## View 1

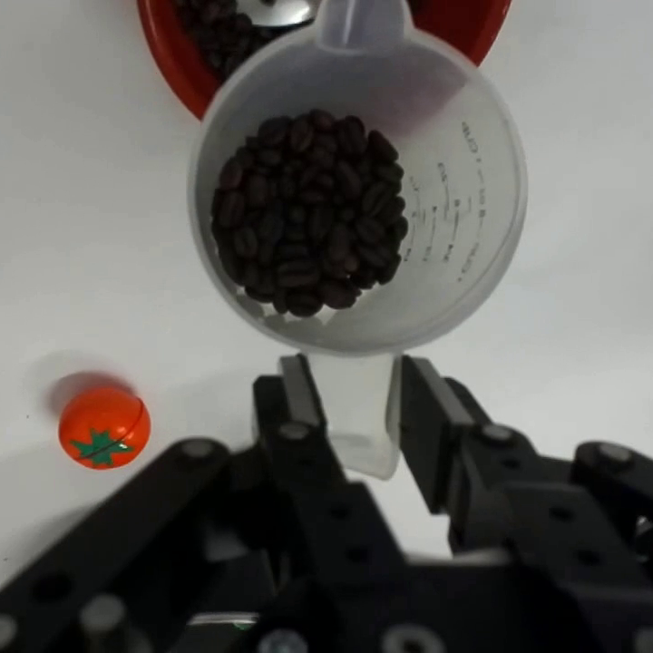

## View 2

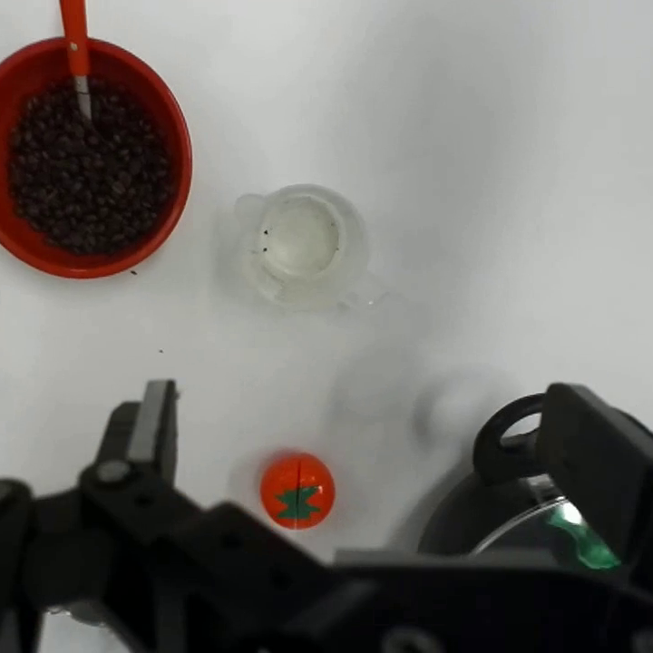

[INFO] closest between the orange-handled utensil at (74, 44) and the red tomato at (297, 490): the orange-handled utensil
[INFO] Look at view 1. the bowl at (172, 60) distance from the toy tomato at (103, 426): 9.5 inches
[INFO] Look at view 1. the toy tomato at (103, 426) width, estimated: 2.4 inches
